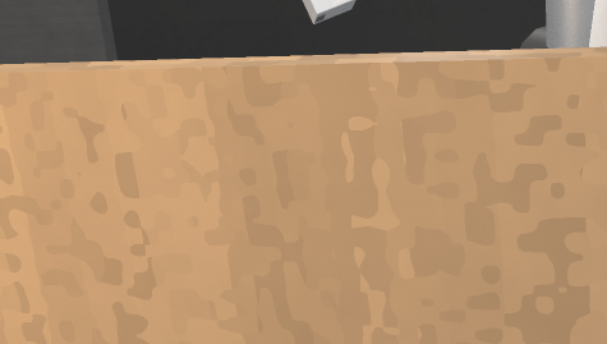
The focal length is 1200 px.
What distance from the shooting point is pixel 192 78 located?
0.67 m

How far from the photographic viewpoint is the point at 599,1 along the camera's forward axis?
3.454 ft

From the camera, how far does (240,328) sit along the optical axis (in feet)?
2.37

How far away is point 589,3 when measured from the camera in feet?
4.06

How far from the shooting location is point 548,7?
4.176 ft

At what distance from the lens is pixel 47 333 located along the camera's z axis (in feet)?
2.52

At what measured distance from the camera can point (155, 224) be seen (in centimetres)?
71.5

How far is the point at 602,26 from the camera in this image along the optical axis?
3.462 feet

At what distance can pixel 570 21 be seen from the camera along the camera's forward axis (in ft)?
4.10
